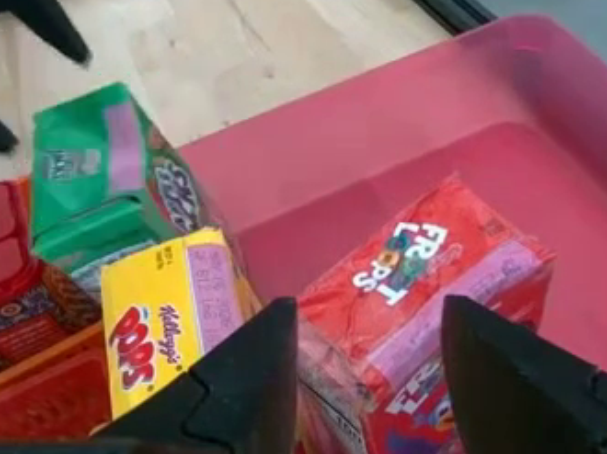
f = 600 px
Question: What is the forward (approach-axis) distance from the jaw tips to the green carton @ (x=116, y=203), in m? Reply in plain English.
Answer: In the pointing direction, the distance still to close between the jaws and the green carton @ (x=116, y=203) is 0.091 m.

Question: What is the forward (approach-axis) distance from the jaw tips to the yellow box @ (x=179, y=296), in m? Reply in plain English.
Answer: In the pointing direction, the distance still to close between the jaws and the yellow box @ (x=179, y=296) is 0.050 m.

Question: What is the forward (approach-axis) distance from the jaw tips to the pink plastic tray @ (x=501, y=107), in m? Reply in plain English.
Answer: In the pointing direction, the distance still to close between the jaws and the pink plastic tray @ (x=501, y=107) is 0.250 m.

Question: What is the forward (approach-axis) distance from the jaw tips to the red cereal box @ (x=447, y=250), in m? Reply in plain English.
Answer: In the pointing direction, the distance still to close between the jaws and the red cereal box @ (x=447, y=250) is 0.054 m.

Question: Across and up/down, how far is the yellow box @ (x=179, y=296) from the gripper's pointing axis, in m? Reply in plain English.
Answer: To line the gripper up with the yellow box @ (x=179, y=296) in its own frame, it should move 0.047 m to the left and 0.022 m down.

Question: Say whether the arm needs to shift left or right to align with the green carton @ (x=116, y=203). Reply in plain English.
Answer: Horizontally, the green carton @ (x=116, y=203) is offset from the gripper to the left.

